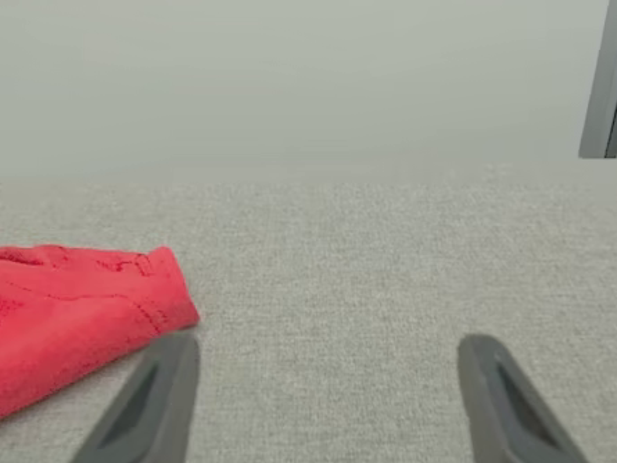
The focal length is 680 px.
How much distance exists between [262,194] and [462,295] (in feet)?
0.478

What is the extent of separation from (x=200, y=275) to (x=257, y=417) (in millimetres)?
96

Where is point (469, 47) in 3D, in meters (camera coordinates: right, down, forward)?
(0.156, -0.176, 0.675)

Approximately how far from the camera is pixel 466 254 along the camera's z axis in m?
0.308

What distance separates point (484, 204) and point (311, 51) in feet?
1.233

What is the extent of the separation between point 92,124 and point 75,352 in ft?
1.793

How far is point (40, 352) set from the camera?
23.5 cm

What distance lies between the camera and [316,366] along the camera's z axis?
9.61 inches

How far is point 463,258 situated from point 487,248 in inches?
0.57

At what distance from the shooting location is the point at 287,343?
258 millimetres

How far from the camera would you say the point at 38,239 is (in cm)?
35.1

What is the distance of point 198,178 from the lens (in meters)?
0.413

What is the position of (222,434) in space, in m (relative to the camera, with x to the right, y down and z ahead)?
(-0.029, 0.067, 0.219)

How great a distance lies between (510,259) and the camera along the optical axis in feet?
0.989

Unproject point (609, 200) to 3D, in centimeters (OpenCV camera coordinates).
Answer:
(16.0, -1.6, 35.8)

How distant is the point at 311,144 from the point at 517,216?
41.5cm

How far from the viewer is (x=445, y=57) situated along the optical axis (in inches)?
26.84

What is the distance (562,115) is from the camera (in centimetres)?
70.1
